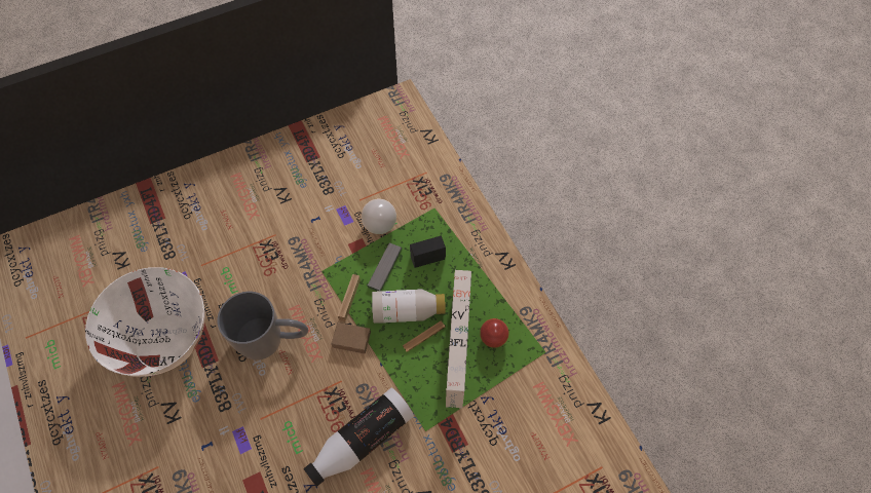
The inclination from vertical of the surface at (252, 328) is 89°.
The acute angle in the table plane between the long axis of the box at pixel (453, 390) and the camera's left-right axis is 86°.
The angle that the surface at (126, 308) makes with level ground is 64°.
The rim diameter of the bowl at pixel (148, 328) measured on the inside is 0.160 m.
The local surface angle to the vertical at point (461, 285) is 90°.
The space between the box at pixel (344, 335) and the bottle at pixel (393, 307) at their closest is 0.010 m.
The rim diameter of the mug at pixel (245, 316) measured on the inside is 0.074 m.
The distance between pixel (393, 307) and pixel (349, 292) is 0.084 m.
